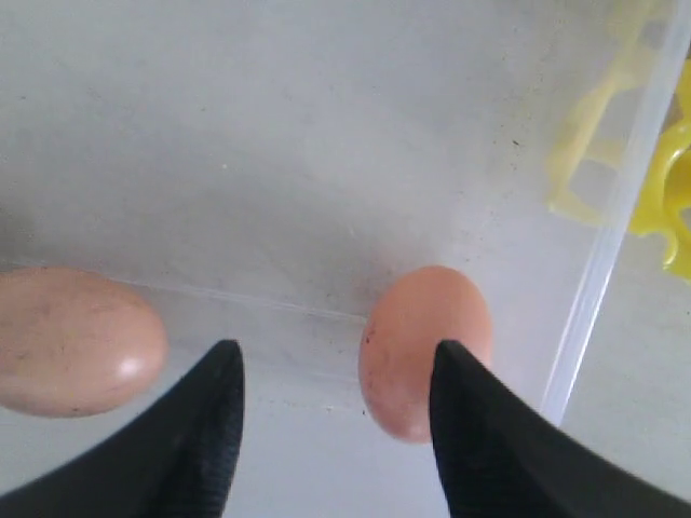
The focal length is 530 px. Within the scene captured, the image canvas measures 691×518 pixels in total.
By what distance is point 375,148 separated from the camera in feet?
0.604

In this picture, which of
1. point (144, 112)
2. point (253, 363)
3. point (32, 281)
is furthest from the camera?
point (253, 363)

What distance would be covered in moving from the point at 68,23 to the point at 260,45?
0.195ft

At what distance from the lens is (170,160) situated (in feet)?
0.587

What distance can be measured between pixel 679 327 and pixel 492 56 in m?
0.129

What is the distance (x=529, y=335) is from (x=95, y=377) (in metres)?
0.150

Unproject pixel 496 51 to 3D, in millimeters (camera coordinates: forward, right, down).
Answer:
(181, 51, -63)

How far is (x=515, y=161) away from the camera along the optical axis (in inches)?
7.44

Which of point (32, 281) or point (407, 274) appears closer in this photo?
point (32, 281)

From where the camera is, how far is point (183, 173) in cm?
18.0

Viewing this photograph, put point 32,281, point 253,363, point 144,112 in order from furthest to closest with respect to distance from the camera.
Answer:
1. point 253,363
2. point 144,112
3. point 32,281

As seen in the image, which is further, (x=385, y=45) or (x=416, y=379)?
(x=385, y=45)

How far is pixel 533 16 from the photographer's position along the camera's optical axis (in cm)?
18.0

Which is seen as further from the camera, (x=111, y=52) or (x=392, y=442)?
(x=392, y=442)

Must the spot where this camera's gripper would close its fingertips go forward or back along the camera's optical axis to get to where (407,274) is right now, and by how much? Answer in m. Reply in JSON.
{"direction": "forward", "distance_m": 0.056}

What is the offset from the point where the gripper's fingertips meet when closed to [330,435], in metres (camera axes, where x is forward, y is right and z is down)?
(0.084, -0.004, 0.044)

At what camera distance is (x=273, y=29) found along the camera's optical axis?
0.569 ft

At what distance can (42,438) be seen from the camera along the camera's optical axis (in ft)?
0.641

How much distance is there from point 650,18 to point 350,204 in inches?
4.55

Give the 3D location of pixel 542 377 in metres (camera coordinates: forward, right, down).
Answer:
(0.208, 0.077, 0.055)

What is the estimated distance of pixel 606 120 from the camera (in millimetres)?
182

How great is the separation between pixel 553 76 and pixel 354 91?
69 mm

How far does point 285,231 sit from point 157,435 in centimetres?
11.3

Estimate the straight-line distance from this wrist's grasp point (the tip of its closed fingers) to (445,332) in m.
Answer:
0.047

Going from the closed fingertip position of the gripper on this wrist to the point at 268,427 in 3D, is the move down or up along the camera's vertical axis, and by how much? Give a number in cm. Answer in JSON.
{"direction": "down", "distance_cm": 4.0}

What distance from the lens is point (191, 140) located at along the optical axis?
0.178 m

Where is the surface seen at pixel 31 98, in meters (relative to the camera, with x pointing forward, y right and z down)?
(0.171, -0.100, -0.044)
